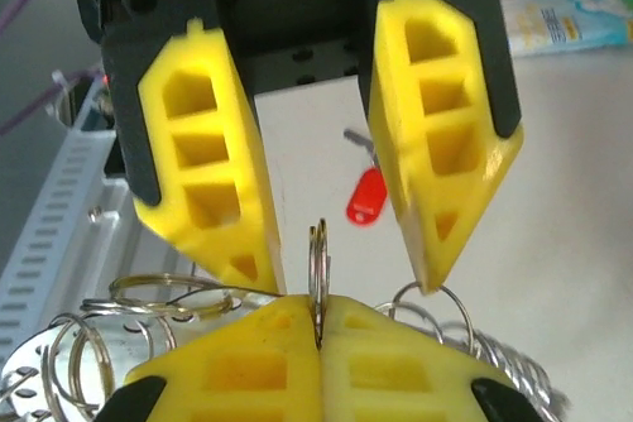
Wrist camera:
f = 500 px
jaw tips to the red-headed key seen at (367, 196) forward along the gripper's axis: 21.1 cm.
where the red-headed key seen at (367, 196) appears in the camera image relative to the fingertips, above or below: Above.
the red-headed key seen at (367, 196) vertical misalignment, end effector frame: Down by 10.7 cm.
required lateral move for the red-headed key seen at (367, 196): Right.
